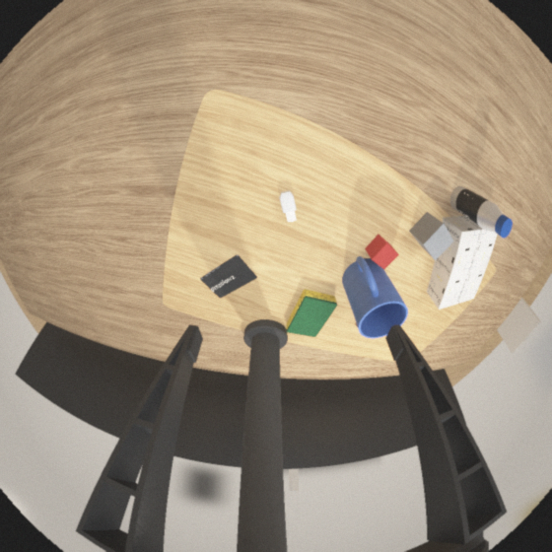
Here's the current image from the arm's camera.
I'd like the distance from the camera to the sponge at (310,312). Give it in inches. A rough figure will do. 14 inches.
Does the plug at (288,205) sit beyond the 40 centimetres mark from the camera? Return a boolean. False
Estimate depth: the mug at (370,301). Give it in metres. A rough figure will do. 0.26 metres.
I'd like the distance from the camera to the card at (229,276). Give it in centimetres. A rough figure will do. 35 centimetres.
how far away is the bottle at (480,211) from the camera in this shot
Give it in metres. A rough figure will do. 0.20 metres.
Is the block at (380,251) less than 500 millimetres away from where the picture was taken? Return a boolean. True
